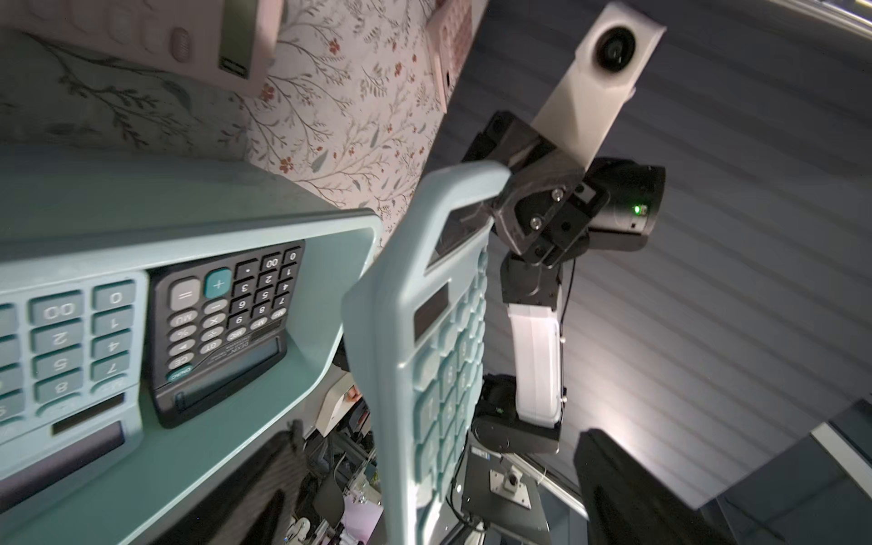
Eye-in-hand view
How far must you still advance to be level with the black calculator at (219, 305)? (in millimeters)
approximately 136 millimeters
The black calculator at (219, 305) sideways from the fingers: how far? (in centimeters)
left by 16.5 centimeters
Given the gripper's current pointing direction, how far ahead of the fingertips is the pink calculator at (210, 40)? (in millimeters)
approximately 177 millimeters
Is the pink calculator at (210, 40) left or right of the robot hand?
left
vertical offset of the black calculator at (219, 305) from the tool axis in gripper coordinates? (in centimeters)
down by 3.9 centimeters
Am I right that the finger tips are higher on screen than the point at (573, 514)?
yes
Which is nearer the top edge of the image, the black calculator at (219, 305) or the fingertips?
the black calculator at (219, 305)
